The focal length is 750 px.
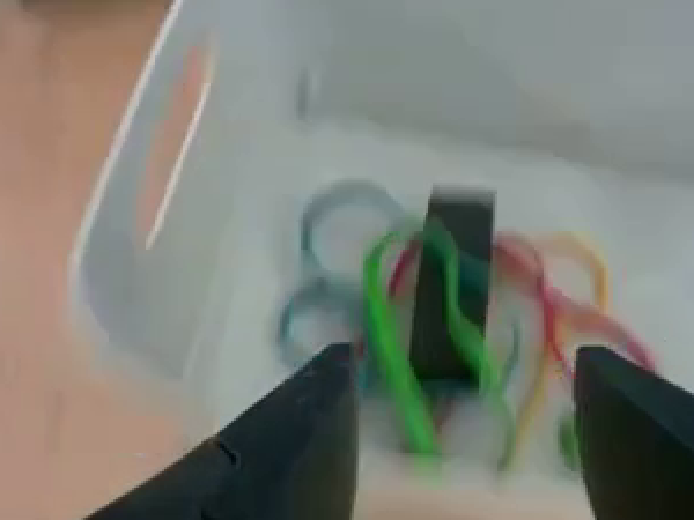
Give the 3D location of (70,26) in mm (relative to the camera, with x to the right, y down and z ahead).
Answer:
(-99, -84, 271)

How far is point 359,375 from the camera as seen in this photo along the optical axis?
0.686 ft

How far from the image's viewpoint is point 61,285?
218 millimetres

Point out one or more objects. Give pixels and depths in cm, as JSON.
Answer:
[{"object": "bin", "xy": [600, 125], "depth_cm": 24.0}]

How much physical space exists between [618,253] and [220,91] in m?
0.13

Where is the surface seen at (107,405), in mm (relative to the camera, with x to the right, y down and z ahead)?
(-63, 39, 202)

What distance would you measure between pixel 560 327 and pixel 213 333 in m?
0.10

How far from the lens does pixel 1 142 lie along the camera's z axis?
243mm

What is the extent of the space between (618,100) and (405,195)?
0.07 m

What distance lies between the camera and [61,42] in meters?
0.27

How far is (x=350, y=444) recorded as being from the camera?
0.298 feet

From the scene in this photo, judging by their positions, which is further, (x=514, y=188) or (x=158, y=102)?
(x=514, y=188)

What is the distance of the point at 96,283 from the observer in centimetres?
13.6

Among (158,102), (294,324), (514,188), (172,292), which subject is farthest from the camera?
(514,188)

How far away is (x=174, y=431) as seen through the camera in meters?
0.20

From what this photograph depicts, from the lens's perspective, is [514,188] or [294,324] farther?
[514,188]

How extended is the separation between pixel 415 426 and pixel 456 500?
0.069 feet

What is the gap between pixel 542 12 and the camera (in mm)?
210
